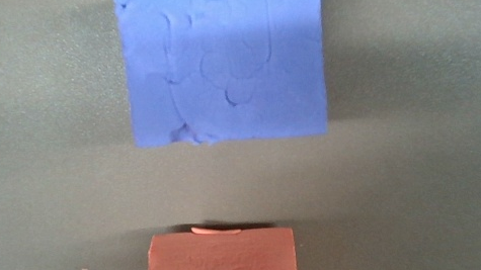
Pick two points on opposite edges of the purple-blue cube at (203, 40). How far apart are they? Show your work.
Real span ~ 5.7 cm
Opposite edges: (122, 48), (321, 30)
Apparent span = sqrt((321 - 122)**2 + (48 - 30)**2) = 200 px
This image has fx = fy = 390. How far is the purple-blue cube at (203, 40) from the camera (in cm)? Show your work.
Distance = focal length * real span / apparent span = 390 * 5.7 / 200 = 11.1 cm
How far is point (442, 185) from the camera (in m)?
0.183
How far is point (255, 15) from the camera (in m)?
0.110
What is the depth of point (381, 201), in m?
0.185
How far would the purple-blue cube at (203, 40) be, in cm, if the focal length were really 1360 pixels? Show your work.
Distance = focal length * real span / apparent span = 1360 * 5.7 / 200 = 38.8 cm
